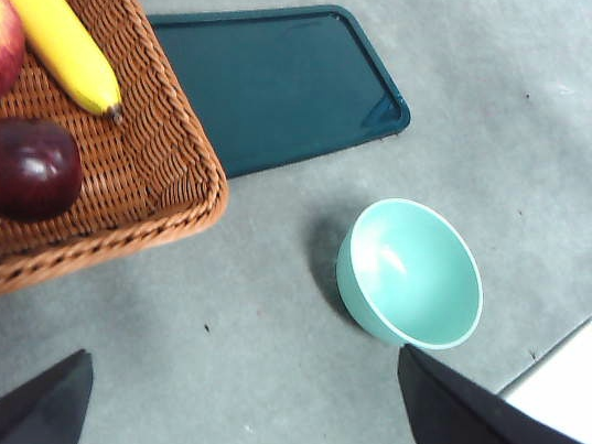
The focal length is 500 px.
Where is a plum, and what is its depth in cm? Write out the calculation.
Location: (25, 169)
Opposite edges: (19, 222), (34, 118)
Size in the image = √((34 − 19)² + (222 − 118)²) = 105 px
Real size ≈ 6.1 cm
Distance = focal length × real size ÷ size in the image = 500 × 6.1 ÷ 105 = 29.0 cm
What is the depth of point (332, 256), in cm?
42.7
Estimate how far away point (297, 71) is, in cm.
49.4
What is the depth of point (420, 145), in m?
0.529
